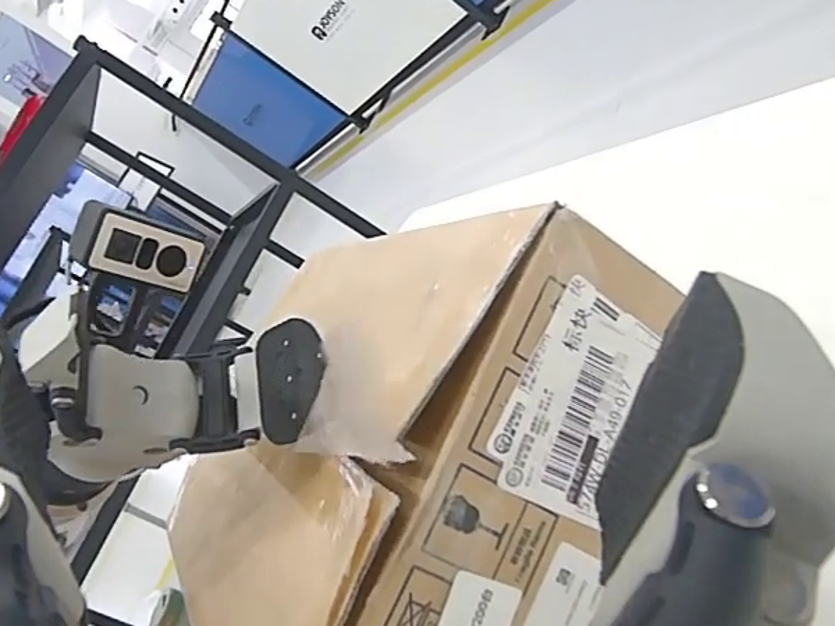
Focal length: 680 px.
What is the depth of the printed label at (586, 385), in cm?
26.1
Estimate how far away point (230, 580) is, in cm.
32.1
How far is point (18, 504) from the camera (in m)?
0.080
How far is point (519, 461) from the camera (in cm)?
24.7
